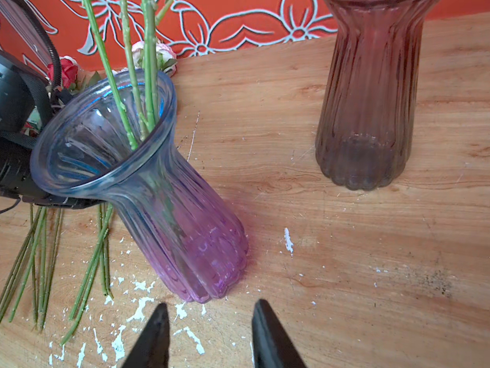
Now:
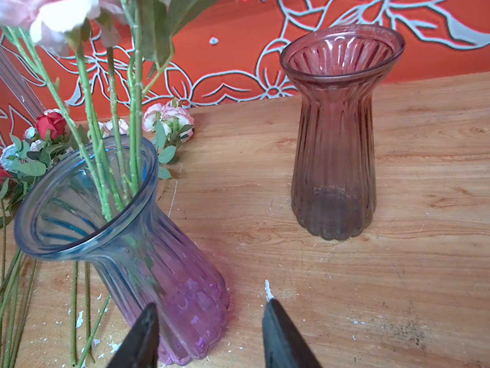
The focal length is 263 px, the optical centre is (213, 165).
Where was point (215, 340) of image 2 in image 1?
[234, 282]
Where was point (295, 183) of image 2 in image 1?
[320, 130]
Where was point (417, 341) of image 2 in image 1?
[443, 290]
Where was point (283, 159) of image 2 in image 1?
[308, 107]
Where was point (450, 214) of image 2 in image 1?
out of view
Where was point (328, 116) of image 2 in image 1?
[368, 47]
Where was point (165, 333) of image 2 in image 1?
[184, 274]
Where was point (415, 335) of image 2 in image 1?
[441, 285]
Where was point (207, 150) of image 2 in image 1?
[226, 99]
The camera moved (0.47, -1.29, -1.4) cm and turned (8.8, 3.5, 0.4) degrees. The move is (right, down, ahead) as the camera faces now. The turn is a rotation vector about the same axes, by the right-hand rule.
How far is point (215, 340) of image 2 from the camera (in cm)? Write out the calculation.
Match in image 1: (234, 282)
Lens distortion: small, but non-square pixels can throw off triangulation
Estimated depth ≈ 27.9 cm
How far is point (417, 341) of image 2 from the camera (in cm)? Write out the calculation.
Match in image 1: (443, 290)
Lens distortion: small, but non-square pixels can throw off triangulation
Estimated depth ≈ 24.8 cm
